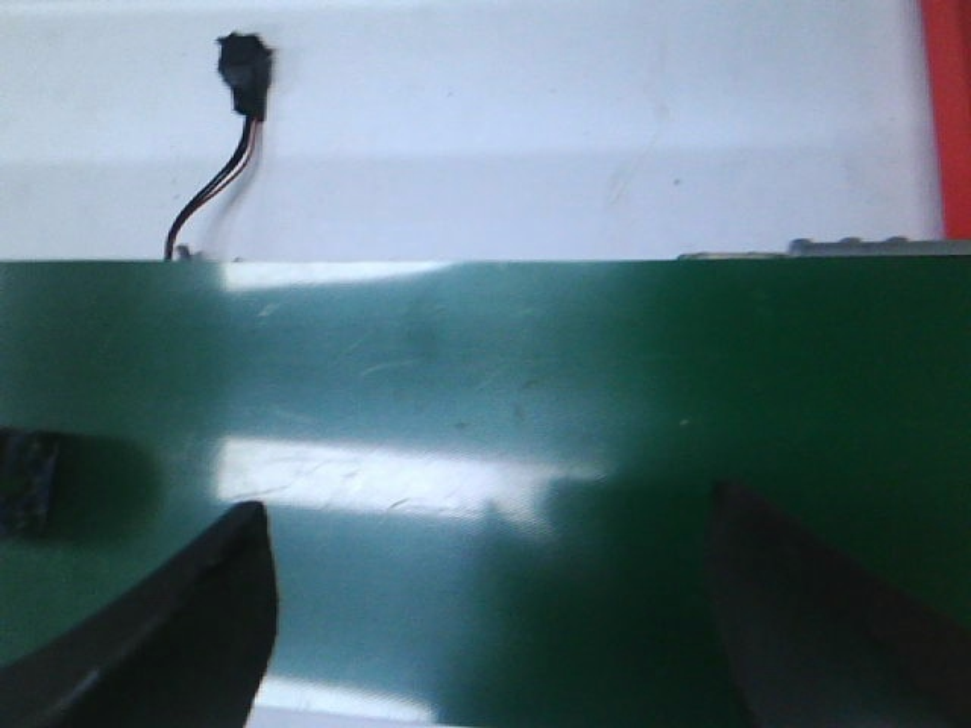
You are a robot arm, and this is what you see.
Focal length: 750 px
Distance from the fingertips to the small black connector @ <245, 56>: 30.3 centimeters.
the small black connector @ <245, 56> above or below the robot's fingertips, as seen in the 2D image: Above.
